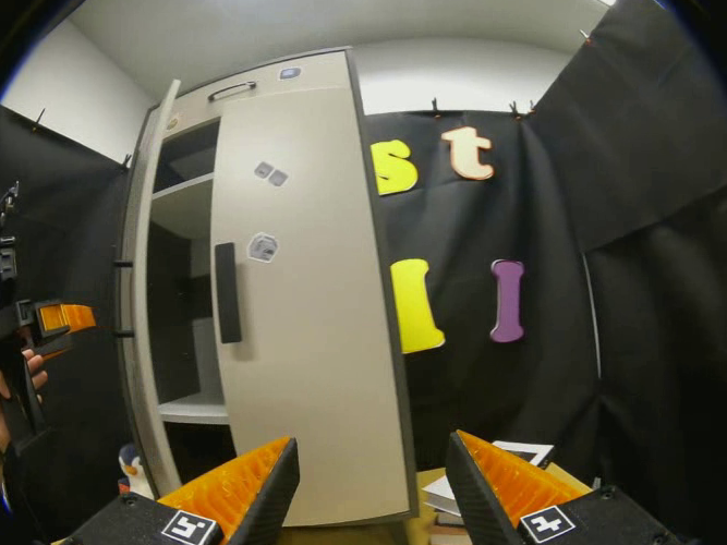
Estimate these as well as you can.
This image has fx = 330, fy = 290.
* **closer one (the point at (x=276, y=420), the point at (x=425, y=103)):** point at (x=276, y=420)
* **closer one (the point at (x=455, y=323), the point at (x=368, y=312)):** point at (x=368, y=312)
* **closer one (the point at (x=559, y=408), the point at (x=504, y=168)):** point at (x=559, y=408)
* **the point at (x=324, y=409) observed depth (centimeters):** 39.4
